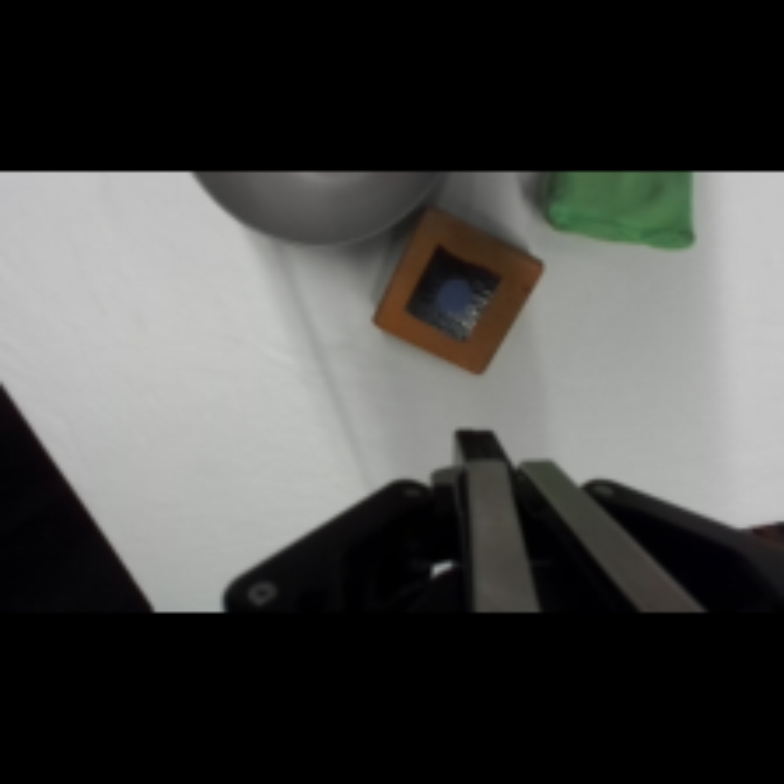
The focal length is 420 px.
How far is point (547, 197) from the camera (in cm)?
26.1
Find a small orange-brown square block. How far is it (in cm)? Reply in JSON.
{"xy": [460, 288], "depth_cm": 29.3}
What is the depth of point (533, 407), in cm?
35.7
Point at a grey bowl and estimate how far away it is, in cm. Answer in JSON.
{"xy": [309, 208], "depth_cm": 29.9}
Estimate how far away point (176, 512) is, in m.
0.431
